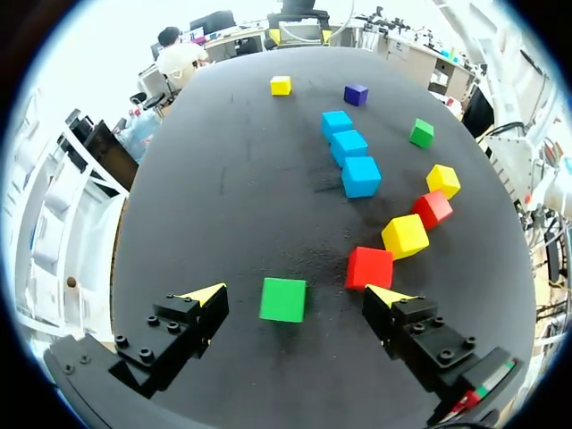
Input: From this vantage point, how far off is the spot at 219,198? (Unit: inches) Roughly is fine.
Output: 8 in
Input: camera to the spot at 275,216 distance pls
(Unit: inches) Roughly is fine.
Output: 7 in
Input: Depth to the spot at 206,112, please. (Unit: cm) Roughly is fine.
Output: 29 cm
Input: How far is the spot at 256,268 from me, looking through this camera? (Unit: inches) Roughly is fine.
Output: 6 in
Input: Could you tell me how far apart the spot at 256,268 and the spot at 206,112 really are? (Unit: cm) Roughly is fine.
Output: 32 cm
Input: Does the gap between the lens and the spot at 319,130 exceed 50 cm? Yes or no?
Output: no
